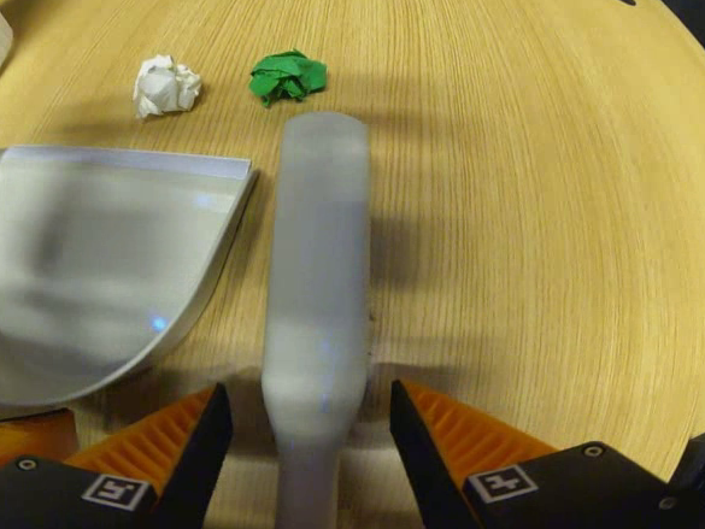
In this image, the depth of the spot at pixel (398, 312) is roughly 17.6 cm.
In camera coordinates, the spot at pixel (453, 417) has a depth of 12.1 cm.
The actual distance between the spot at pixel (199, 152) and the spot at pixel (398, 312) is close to 14.2 cm.
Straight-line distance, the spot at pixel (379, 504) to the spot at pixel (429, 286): 12.3 cm.
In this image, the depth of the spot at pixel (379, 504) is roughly 15.0 cm.
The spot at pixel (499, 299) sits 17.9 cm from the camera.
